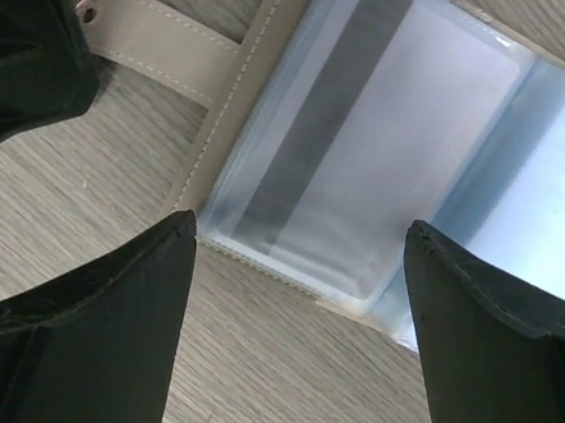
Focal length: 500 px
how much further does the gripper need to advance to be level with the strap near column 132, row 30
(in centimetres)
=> 4.2 centimetres
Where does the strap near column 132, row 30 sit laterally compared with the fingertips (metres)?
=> left by 0.048 metres
